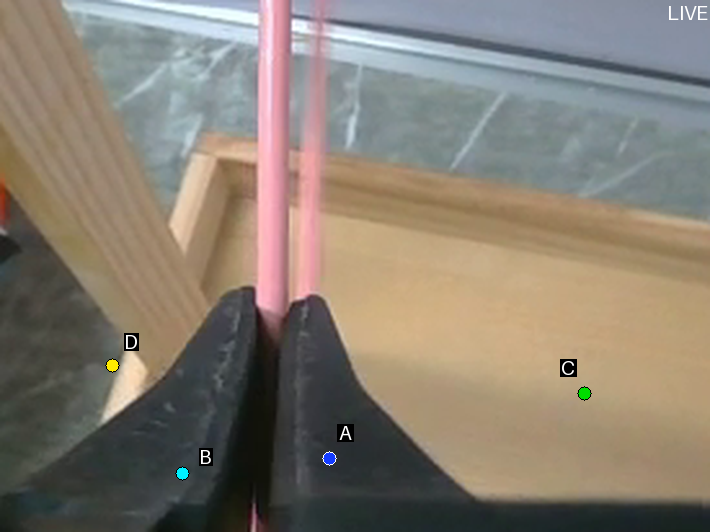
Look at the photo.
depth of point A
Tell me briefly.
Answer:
8.5 cm, roughly.
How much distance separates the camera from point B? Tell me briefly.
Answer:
Depth: 8.2 cm.
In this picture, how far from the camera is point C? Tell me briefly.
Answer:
About 55.0 cm.
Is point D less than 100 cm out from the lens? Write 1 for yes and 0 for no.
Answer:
1
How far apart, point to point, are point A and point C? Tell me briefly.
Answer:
48.3 cm
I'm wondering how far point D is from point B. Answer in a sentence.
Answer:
It's about 50.9 cm.
